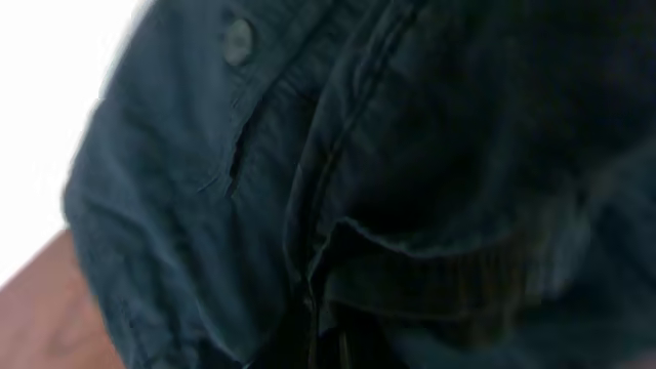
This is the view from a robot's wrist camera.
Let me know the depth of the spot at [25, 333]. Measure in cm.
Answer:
34.5 cm
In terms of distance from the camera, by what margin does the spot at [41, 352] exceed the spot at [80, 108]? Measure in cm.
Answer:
8.2 cm
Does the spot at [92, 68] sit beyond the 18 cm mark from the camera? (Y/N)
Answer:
Y
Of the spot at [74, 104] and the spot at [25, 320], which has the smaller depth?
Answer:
the spot at [74, 104]
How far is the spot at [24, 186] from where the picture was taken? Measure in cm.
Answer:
28.3 cm
